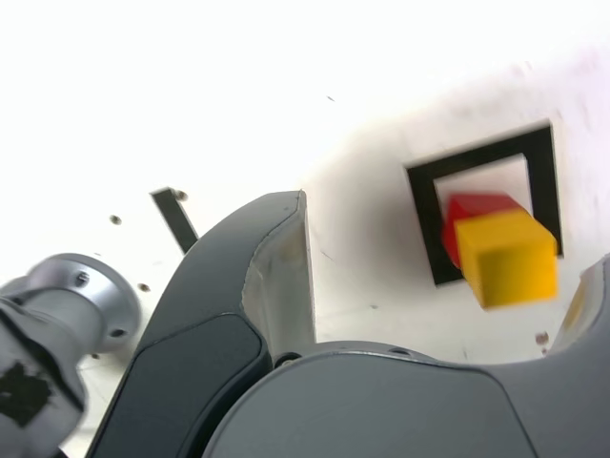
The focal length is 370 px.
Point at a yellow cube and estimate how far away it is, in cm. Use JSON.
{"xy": [507, 250], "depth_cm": 20.1}
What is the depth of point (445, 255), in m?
0.292
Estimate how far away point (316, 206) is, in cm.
28.4
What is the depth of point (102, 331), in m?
0.327
